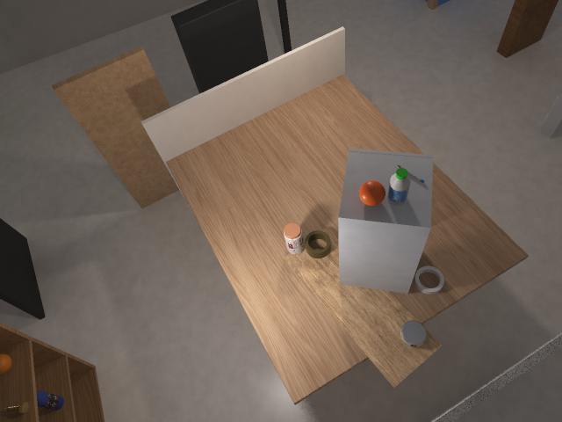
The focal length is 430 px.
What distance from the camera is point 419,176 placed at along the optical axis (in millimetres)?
1257

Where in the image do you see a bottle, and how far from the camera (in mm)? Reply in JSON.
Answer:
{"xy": [399, 187], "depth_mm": 1142}

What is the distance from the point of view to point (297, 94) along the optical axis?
2.186m

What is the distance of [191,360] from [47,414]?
2.167 ft

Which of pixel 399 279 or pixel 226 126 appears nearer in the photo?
pixel 399 279

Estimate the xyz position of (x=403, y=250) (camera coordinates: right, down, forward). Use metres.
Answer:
(0.374, 0.119, 1.302)

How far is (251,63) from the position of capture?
2600 millimetres

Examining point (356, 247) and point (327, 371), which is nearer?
point (356, 247)

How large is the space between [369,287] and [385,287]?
0.064 m

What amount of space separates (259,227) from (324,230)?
27.6 centimetres

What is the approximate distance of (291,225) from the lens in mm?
1627

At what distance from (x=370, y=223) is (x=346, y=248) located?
185 millimetres

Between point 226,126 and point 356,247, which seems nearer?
point 356,247

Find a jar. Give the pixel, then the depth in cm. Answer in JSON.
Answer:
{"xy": [293, 238], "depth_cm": 160.8}

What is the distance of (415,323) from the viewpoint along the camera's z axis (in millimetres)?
1485

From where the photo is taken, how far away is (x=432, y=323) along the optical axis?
7.018 feet

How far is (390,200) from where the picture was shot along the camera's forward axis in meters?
1.210

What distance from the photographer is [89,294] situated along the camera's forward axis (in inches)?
96.78

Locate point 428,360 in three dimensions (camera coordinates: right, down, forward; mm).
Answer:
(712, 716, 2050)
